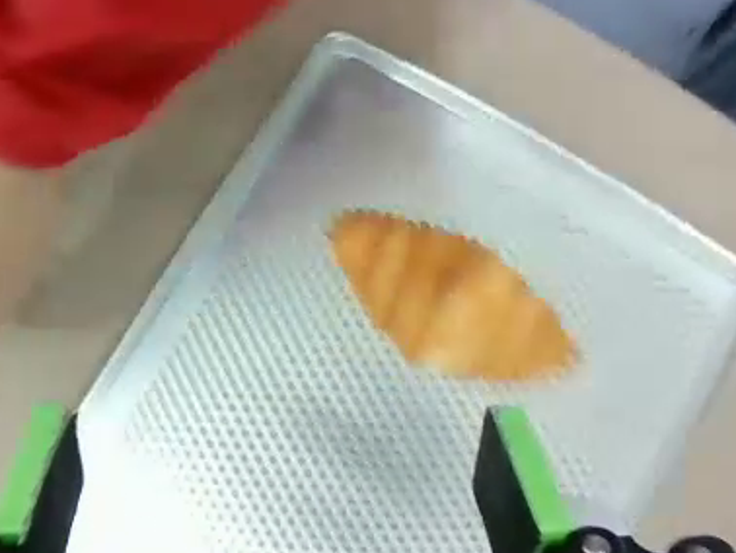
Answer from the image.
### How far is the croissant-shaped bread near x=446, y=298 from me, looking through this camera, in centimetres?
about 34.2cm

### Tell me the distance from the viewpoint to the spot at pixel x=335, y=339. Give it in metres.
about 0.389m

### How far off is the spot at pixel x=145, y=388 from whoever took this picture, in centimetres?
about 38.7cm

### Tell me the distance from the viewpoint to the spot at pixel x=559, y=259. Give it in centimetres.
about 39.2cm

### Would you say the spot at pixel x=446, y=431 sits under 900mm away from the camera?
yes

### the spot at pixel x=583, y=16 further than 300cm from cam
no

